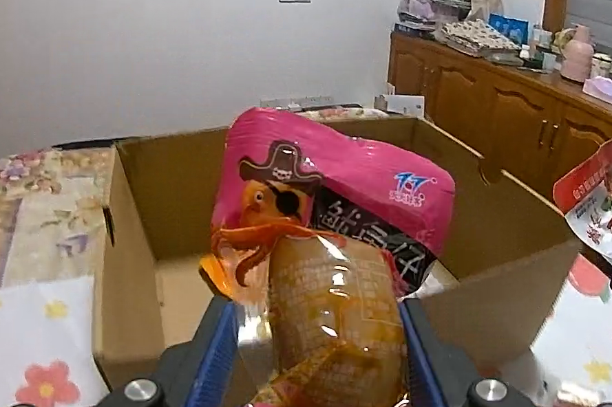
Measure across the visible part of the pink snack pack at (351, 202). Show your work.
Real size: about 7.4 cm
Endpoints: (224, 161), (446, 234)
Size in the image = sqrt((446 - 224)^2 + (234 - 161)^2) = 234 px
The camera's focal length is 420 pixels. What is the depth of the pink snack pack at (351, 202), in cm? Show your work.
Depth = focal length * real size / size in the image = 420 * 7.4 / 234 = 13.3 cm
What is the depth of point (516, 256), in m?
0.316
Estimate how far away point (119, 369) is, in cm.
14.8
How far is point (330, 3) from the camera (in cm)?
201.6
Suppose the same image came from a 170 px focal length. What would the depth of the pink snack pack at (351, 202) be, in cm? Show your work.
Depth = focal length * real size / size in the image = 170 * 7.4 / 234 = 5.4 cm
